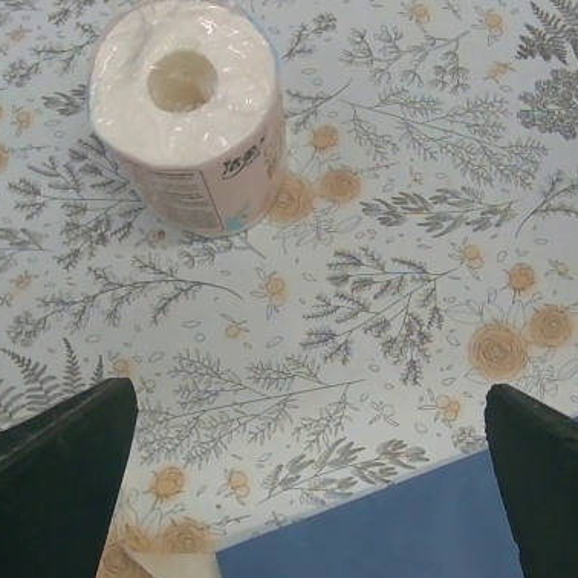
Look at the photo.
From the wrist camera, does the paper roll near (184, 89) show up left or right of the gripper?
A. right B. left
B
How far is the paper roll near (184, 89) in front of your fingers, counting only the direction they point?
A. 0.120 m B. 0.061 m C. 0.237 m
C
